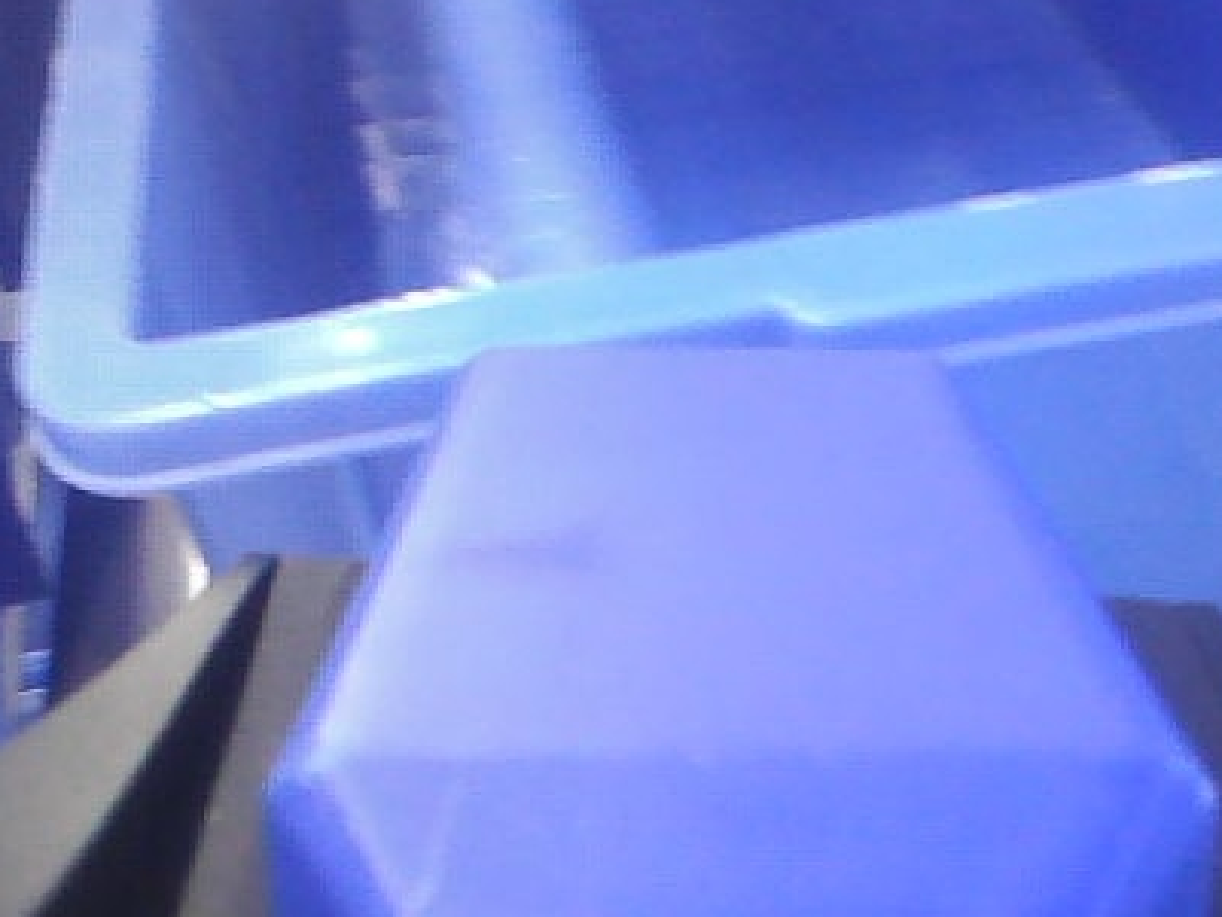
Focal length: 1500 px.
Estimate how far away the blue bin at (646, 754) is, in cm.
7.1
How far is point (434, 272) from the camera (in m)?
0.514
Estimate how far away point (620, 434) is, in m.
0.100
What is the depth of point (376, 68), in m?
0.612
